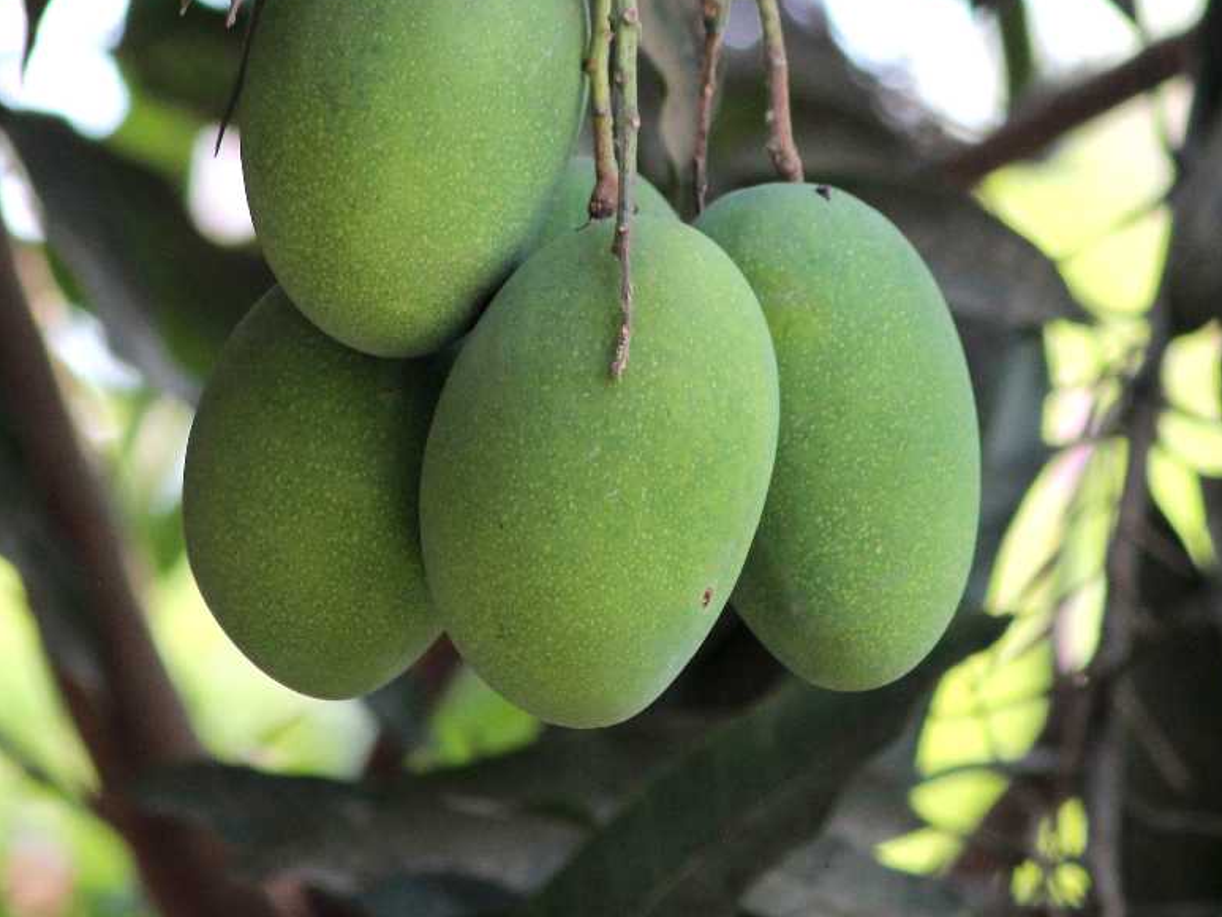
### How wide is the unripe mango at (598, 470) where the fingers would close on it?
A. 5.1 in
B. 2.7 in
B.

### The mango cluster at (509, 334) width?
A. 6.2 in
B. 3.2 in
A.

### Looking at this picture, how long is the unripe mango at (598, 470)?
A. 0.5 in
B. 4.2 in
C. 2.1 in
D. 1.1 in
B.

